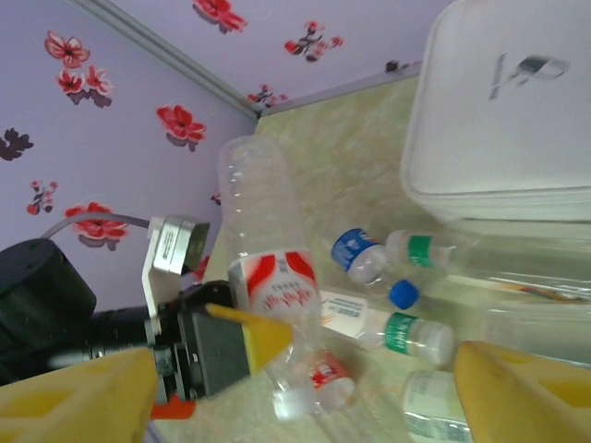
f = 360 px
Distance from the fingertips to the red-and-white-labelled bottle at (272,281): 178 millimeters.
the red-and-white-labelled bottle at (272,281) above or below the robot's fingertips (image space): Above.
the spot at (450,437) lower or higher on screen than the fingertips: Lower.
